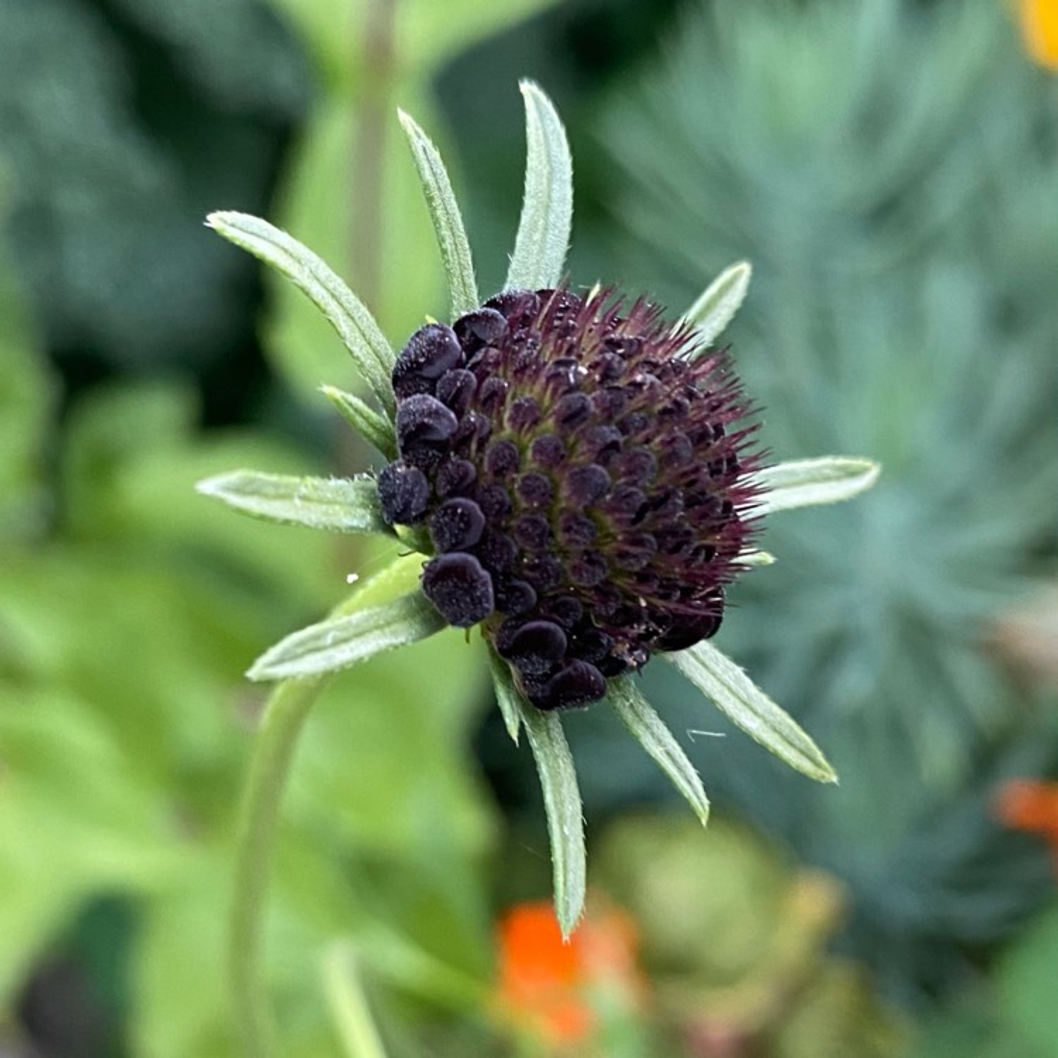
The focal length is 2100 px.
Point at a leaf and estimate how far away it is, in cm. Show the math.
Location: (560, 811)
Endpoints: (543, 713), (569, 935)
Apparent size = sqrt((569 - 543)^2 + (935 - 713)^2) = 224 px
Real size: about 1.1 cm
Distance from the camera = focal length * real size / apparent size = 2100 * 1.1 / 224 = 10.3 cm
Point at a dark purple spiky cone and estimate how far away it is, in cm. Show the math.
Location: (573, 484)
Endpoints: (502, 295), (638, 667)
Apparent size = sqrt((638 - 502)^2 + (667 - 295)^2) = 396 px
Real size: about 2.0 cm
Distance from the camera = focal length * real size / apparent size = 2100 * 2.0 / 396 = 10.6 cm
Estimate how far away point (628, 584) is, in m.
0.108
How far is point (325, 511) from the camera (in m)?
0.102
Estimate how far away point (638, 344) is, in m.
0.112
